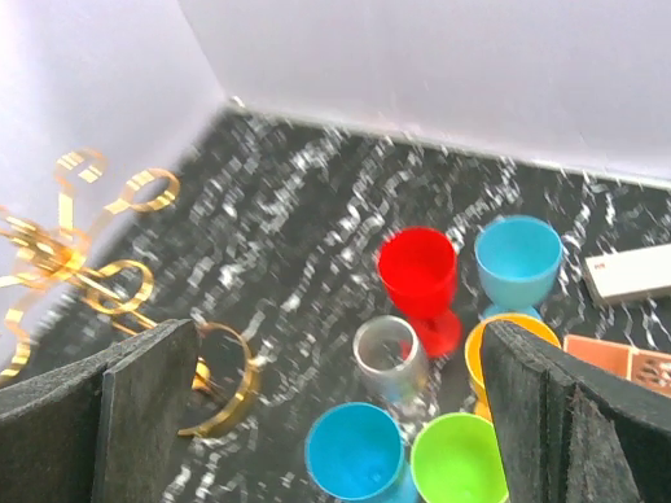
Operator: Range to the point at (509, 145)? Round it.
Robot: 81 cm
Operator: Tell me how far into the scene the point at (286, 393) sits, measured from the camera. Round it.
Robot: 65 cm
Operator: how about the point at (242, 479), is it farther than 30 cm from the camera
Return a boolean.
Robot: true
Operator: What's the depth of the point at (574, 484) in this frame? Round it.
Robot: 9 cm
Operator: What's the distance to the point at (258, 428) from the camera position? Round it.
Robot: 63 cm
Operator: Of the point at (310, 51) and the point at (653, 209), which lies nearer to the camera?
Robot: the point at (653, 209)
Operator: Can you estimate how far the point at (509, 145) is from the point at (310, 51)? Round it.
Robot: 37 cm
